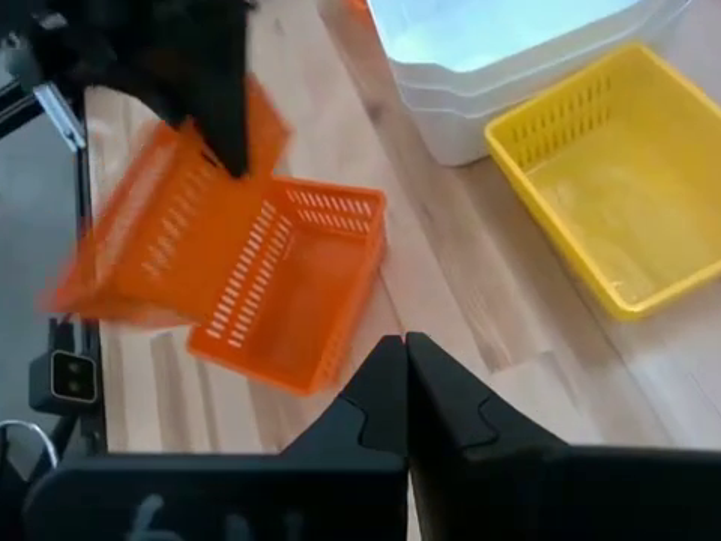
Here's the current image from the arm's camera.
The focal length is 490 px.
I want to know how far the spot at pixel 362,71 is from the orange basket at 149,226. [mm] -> 340 mm
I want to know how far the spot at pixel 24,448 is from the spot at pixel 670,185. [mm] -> 1710 mm
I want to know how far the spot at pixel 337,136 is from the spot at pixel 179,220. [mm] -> 266 mm
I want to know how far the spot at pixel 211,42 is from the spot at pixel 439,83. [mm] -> 175 mm
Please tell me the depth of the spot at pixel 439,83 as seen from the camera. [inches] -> 13.1 in
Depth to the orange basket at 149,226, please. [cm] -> 22.5 cm
